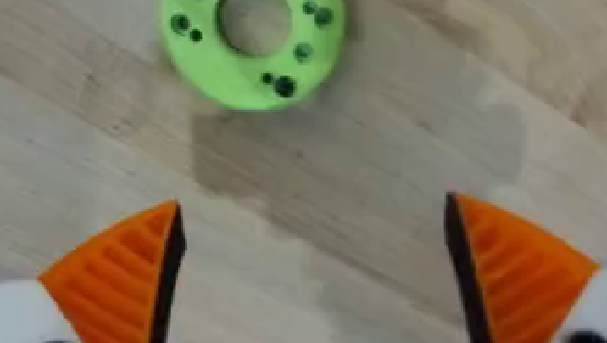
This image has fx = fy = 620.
Q1. Can you tell me which is farther away, pixel (253, 265) or pixel (243, 85)?
A1. Pixel (253, 265)

Q2. Taking depth into account, what's the distance between pixel (243, 85) and pixel (82, 121)?
A2. 4 inches

Q3. What depth does the camera see pixel (82, 121) at?
A3. 13 inches

Q4. Estimate, in the real 3D scene, the distance from pixel (253, 265) to pixel (456, 84).
A4. 6 inches

